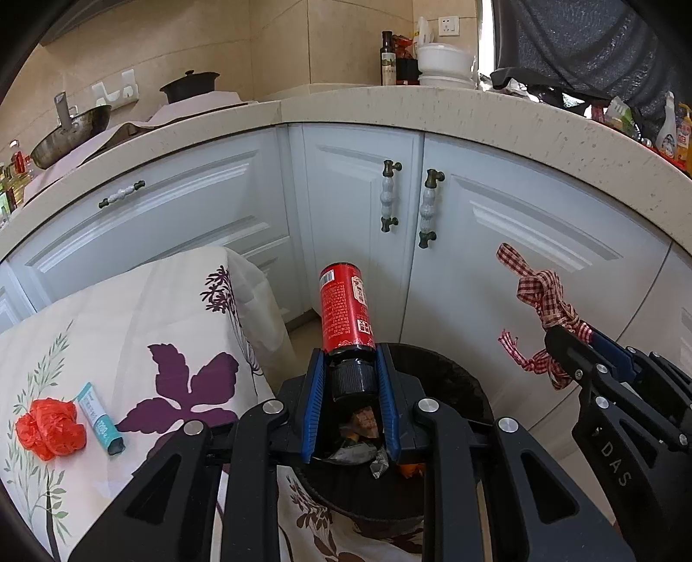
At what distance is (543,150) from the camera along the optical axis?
0.175 m

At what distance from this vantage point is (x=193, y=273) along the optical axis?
0.852 feet

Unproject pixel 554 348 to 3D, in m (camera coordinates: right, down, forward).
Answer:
(0.114, 0.033, 0.113)

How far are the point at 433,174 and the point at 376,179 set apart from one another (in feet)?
0.441

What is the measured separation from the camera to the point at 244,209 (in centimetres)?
60.7

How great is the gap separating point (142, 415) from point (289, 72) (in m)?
0.907

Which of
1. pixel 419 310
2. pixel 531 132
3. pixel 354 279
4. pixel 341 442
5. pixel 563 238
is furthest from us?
pixel 419 310

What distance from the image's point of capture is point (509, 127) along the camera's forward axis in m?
0.190

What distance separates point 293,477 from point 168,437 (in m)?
0.146

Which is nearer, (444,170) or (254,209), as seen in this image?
(444,170)

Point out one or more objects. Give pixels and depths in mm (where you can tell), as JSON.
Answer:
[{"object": "crumpled red plastic bag", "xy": [50, 428]}, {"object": "floral tablecloth", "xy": [130, 303], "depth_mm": 223}, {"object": "small teal tube", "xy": [100, 418]}, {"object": "black pot", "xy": [190, 87]}, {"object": "red bottle", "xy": [345, 307], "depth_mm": 123}, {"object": "speckled countertop", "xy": [433, 108], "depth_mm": 248}]

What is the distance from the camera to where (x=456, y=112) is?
0.228 meters

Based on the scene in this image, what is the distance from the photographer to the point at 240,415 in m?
0.146

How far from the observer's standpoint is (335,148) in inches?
18.24

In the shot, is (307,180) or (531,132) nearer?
(531,132)

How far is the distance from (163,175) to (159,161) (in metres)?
0.034

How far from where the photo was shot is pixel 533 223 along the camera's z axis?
245mm

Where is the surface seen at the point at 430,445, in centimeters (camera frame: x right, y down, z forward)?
(2.3, 4.4, 6.3)
